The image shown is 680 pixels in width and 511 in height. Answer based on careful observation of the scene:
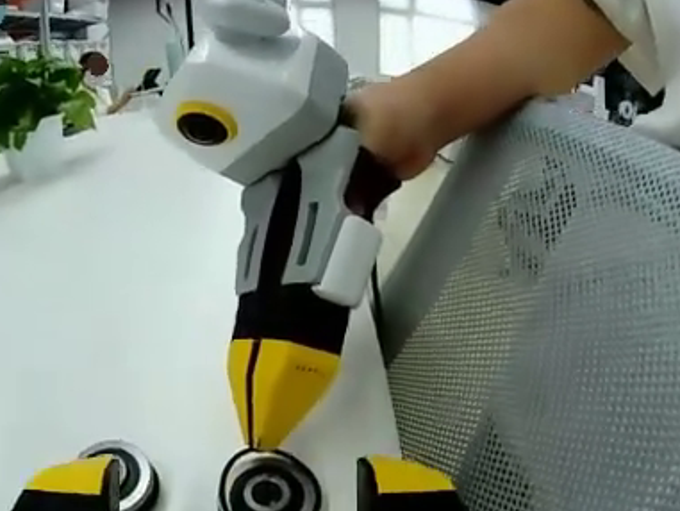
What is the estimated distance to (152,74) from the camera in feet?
5.766

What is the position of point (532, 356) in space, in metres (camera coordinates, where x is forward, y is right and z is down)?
(0.171, 0.102, 0.048)

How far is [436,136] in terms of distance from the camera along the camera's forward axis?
0.214 meters

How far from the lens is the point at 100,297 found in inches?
10.38

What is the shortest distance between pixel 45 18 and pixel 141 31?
8.240ft

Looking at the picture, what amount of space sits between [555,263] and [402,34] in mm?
6051

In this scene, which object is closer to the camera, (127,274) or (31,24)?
(127,274)

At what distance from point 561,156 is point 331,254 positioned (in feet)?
0.526

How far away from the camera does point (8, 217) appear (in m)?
0.410

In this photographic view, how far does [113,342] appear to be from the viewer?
0.220 m

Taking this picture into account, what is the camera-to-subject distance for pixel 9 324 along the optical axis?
0.215m

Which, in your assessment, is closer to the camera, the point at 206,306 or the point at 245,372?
the point at 245,372

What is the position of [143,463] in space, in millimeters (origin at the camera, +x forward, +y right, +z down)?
(131, -83, 92)

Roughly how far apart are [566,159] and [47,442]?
0.335 meters

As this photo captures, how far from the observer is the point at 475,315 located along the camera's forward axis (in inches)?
8.51

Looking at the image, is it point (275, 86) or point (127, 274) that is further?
point (127, 274)

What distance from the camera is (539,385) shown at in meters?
0.160

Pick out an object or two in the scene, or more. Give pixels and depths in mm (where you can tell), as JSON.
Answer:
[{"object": "green plant", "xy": [15, 104], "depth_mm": 476}, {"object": "grey mesh chair", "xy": [586, 390]}]
